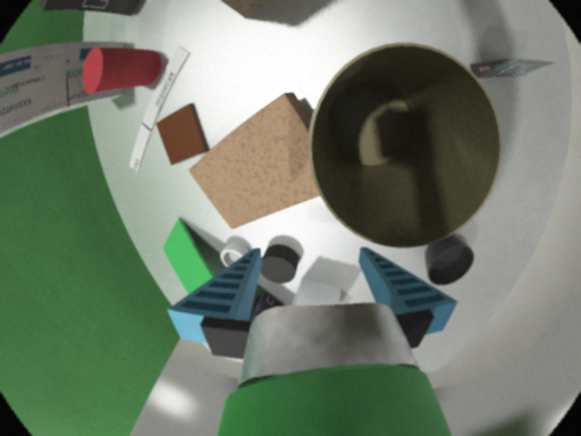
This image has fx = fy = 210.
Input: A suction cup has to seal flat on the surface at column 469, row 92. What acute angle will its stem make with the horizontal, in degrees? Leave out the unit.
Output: 0
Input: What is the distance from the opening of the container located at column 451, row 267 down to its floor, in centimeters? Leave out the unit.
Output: 2.4
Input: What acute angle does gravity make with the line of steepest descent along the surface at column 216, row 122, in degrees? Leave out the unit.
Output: 90
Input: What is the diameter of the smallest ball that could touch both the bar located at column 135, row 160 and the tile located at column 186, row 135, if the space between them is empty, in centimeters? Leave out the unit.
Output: 0.7
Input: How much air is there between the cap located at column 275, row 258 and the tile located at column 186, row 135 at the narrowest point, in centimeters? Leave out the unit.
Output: 13.2
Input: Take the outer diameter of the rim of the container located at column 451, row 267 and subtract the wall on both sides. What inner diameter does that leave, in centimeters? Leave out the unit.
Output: 5.8
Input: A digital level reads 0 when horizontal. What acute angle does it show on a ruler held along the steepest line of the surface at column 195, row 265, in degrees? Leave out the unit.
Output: 23
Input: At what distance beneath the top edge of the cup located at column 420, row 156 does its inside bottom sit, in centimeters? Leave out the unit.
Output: 11.5
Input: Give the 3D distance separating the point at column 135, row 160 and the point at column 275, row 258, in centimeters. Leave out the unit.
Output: 23.1
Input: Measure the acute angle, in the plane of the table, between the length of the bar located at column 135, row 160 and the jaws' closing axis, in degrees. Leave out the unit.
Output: 48
